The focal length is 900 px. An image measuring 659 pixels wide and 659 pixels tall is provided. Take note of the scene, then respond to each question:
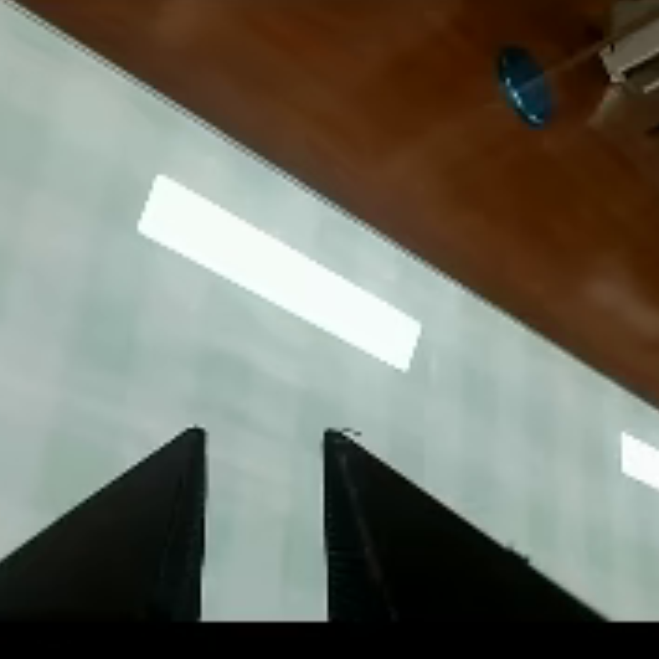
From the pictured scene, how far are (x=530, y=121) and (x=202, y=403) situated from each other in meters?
2.76

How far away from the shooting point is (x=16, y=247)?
1.446 feet

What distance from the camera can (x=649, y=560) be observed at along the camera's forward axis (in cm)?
79.9

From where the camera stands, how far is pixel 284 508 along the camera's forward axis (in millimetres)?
518

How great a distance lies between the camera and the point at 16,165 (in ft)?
1.49

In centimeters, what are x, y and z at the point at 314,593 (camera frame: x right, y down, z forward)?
(-0.9, 15.3, 51.7)

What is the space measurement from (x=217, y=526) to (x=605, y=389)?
1.525ft

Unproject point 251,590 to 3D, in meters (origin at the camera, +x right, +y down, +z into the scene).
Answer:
(-0.043, 0.142, 0.486)

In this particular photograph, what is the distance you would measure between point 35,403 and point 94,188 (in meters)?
0.13

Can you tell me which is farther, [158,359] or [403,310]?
[403,310]

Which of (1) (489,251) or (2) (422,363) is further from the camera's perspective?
(1) (489,251)

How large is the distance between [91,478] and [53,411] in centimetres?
3.8

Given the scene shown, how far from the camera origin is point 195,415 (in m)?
0.49

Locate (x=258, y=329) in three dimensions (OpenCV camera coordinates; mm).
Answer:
(-43, 0, 543)

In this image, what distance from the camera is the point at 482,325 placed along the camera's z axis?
714 millimetres

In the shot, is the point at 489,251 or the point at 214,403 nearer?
the point at 214,403

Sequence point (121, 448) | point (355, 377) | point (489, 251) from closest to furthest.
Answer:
point (121, 448), point (355, 377), point (489, 251)

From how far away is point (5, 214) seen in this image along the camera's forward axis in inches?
17.38

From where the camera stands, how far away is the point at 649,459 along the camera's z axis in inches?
33.48

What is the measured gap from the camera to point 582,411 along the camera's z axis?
2.582ft

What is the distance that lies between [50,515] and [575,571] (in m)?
0.45

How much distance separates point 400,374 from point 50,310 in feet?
0.87

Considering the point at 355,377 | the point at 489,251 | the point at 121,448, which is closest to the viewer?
the point at 121,448
